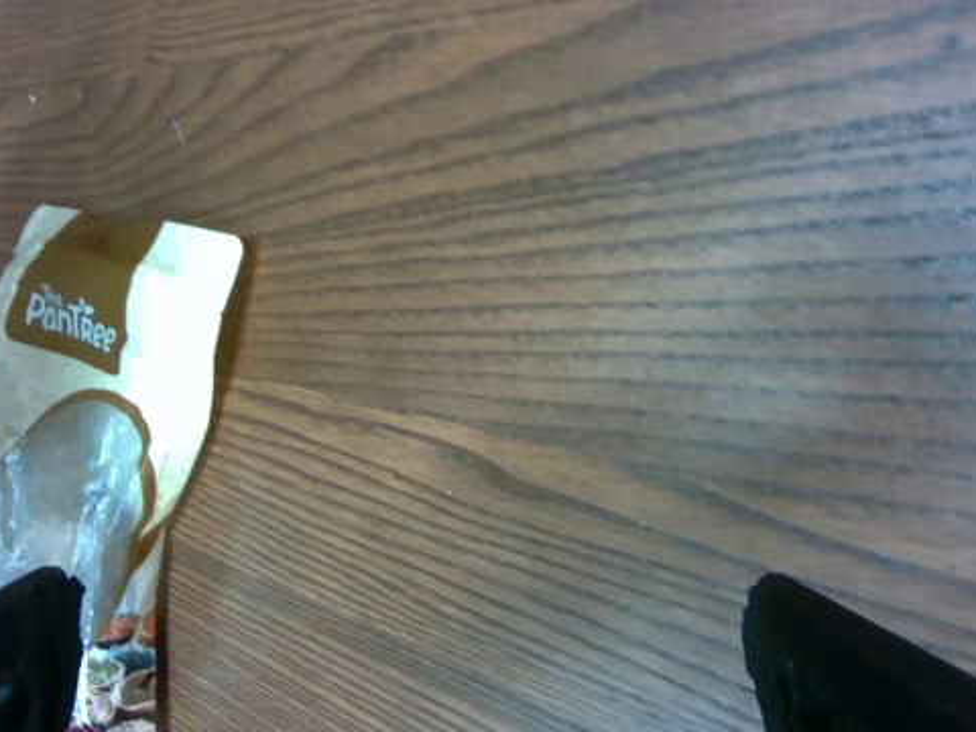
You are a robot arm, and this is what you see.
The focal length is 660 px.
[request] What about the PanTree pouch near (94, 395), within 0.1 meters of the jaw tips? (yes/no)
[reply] no
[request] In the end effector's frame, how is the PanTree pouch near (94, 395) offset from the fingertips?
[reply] left by 0.136 meters, then down by 0.051 meters, then forward by 0.162 meters
